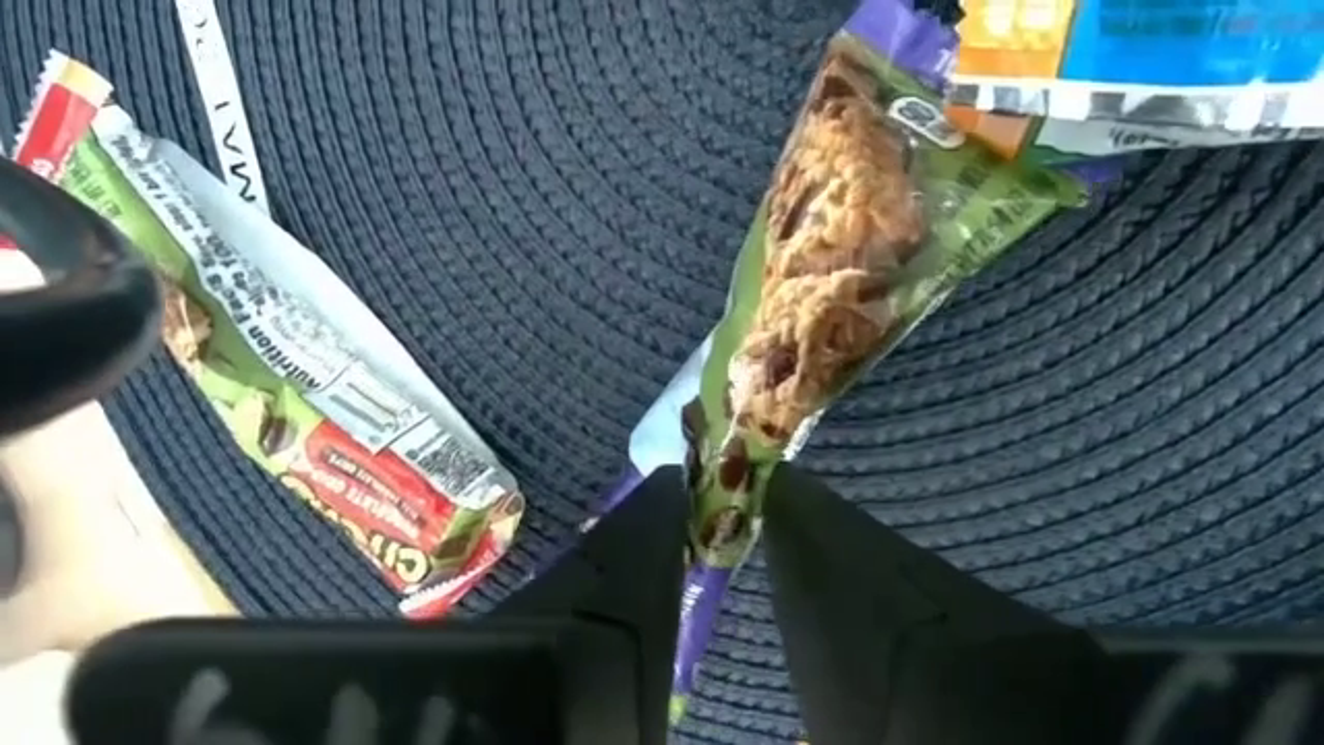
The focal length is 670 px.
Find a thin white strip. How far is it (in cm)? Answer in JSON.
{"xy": [218, 83], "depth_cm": 14.5}
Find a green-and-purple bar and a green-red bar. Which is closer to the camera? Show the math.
Green-and-purple bar: pixel (830, 290), depth ~ 9.8 cm
Green-red bar: pixel (311, 414), depth ~ 12.6 cm
Comparison: 9.8 < 12.6
Closer to the camera: green-and-purple bar
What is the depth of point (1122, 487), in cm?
11.3
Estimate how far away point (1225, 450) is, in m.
0.108
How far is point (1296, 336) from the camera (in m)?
0.103
